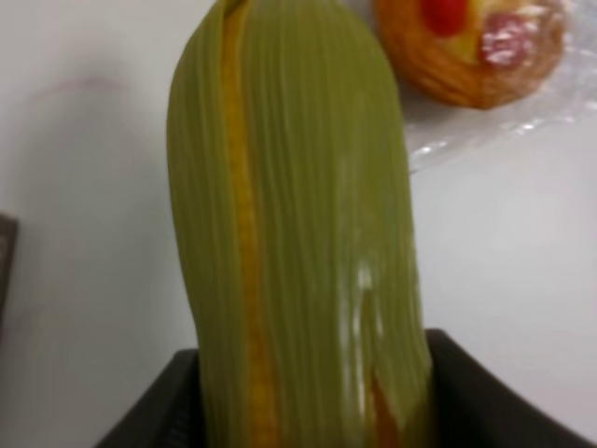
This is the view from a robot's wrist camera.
From where this photo was taken, how far away is pixel 239,231, in centimetres?
9.2
If I drew a straight line from pixel 72,312 to pixel 89,161, how long would it be, in centimetres?
5.1
How long would a straight line from pixel 577,200 to pixel 535,241 be, in centimetres?
2.7
How far does pixel 239,231 sit from pixel 271,269, in centimetres?
0.8
Depth to pixel 587,147, please. (Unit: centimetres)
24.0
What depth does the camera see pixel 89,161 at, in centimetres?
19.7
Find how much deeper pixel 577,200 is than pixel 72,312 in this image. (Unit: centimetres)
4.6
